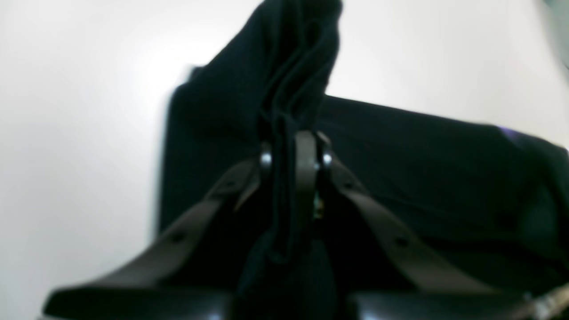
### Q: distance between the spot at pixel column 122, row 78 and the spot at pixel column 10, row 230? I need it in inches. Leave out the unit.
4.5

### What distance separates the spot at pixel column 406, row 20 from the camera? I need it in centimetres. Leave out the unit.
29.3

